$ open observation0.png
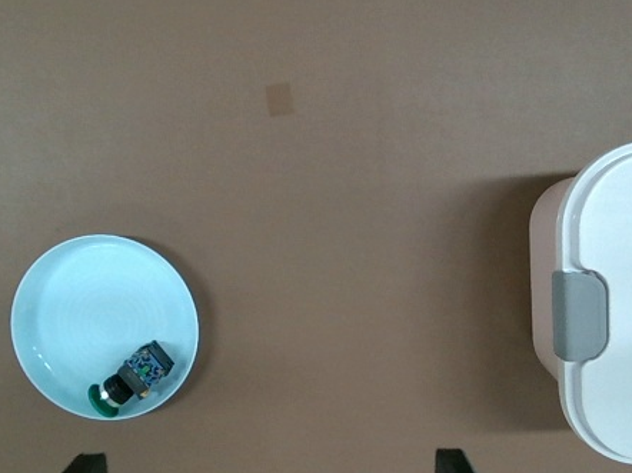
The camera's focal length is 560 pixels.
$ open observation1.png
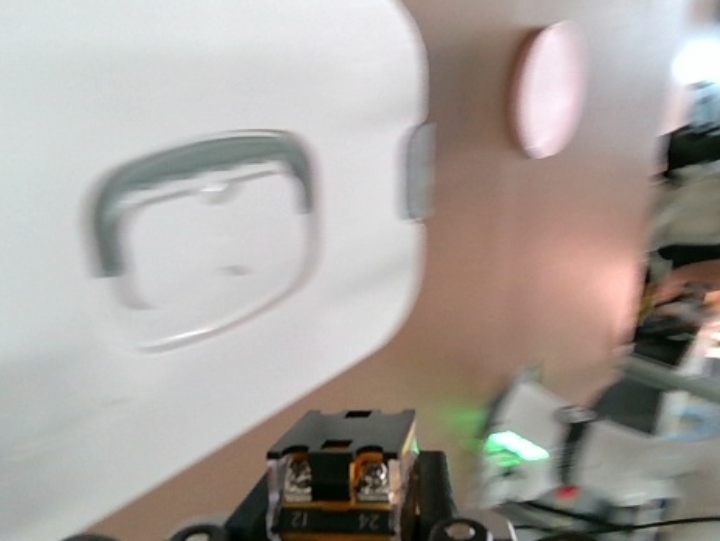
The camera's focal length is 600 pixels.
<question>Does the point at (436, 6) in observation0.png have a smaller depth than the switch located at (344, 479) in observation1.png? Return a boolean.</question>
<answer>False</answer>
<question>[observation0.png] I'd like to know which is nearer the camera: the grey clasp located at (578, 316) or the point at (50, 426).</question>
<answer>The grey clasp located at (578, 316)</answer>
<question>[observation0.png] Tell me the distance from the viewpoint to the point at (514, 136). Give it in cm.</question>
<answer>53.0 cm</answer>
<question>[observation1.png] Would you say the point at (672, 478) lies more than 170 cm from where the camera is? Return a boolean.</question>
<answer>False</answer>
